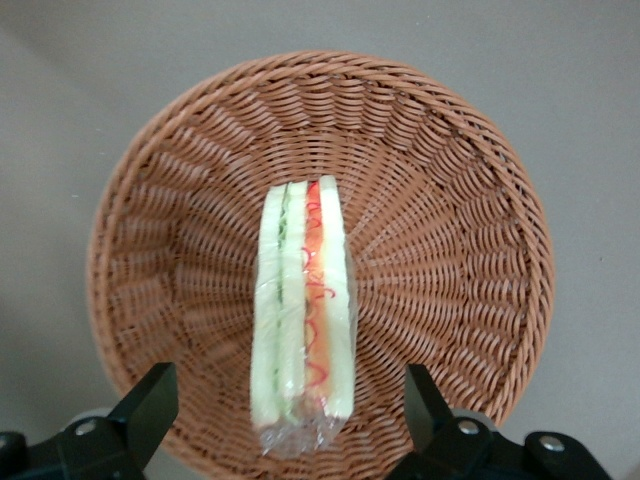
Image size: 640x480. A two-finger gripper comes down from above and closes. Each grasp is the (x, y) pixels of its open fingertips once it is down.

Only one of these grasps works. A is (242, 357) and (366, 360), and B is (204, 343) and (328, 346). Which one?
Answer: A

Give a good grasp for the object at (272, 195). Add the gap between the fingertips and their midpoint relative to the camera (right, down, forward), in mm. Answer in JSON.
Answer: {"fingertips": [[226, 336], [381, 309]], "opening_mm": 82, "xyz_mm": [-10, 40, 201]}

